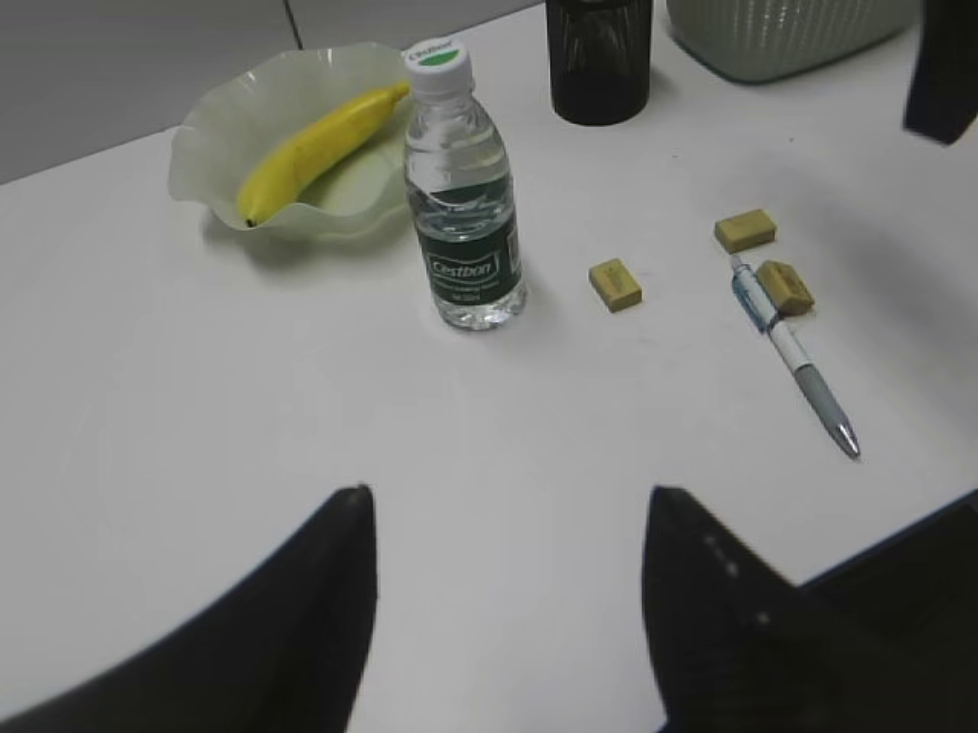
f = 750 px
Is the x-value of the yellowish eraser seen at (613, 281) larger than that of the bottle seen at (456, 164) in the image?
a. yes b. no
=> a. yes
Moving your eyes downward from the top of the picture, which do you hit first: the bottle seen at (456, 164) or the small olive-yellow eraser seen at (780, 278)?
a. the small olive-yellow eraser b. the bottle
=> b. the bottle
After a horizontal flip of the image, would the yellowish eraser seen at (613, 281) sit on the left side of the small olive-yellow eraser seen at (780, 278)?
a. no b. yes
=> a. no
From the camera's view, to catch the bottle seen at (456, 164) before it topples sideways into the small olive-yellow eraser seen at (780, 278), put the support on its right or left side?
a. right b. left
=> a. right
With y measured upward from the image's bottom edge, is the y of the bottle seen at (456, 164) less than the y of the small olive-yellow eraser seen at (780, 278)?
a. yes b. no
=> b. no
